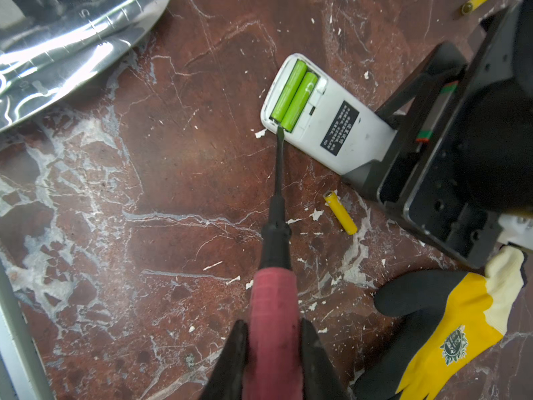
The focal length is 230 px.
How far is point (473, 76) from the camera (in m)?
0.098
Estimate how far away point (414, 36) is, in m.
0.218
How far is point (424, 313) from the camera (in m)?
0.235
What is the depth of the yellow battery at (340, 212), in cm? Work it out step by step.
Physical size ≈ 4.5 cm
Endpoints: (327, 192), (354, 233)
Size in the image = √((354 − 327)² + (233 − 192)²) = 49 px
Distance from the camera = focal length × physical size ÷ size in the image = 230 × 4.5 ÷ 49 = 21.1 cm
